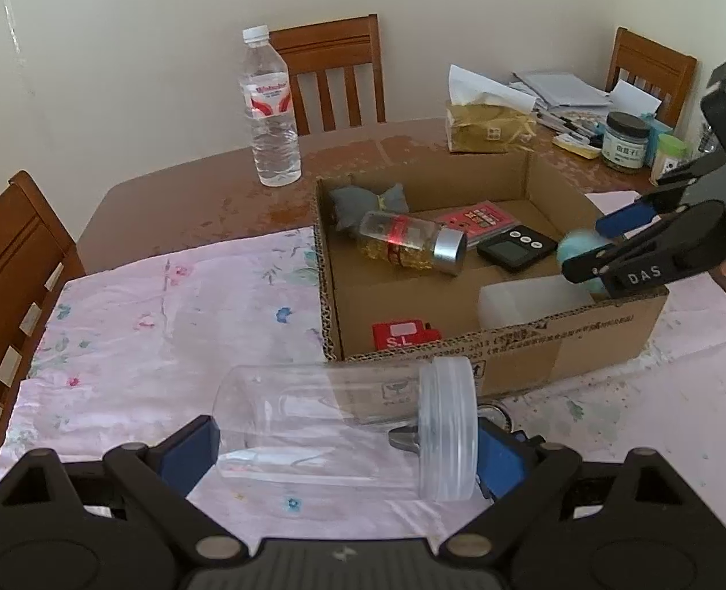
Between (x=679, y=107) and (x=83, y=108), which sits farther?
(x=83, y=108)

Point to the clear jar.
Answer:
(343, 431)

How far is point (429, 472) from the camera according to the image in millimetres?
131

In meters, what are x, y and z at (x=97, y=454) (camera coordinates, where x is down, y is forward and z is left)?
(0.127, 0.279, 0.214)

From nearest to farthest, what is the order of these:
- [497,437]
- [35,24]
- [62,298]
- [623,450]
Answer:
[497,437]
[623,450]
[62,298]
[35,24]

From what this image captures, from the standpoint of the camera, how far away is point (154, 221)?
540 mm

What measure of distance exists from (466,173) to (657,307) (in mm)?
253

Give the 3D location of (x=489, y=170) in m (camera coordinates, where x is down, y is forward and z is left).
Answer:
(-0.138, 0.445, -0.141)

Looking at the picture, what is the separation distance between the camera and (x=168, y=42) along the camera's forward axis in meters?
1.023

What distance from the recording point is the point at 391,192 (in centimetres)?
40.5

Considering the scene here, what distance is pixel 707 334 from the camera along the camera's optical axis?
1.025 ft

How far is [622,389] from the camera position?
0.287m

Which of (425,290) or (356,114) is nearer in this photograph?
(425,290)

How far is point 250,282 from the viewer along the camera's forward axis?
0.415 m

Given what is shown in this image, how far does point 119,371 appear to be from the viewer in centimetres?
34.0

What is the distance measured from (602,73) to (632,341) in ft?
5.124

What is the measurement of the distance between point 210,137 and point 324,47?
0.468m

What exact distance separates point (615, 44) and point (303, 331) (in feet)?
5.161
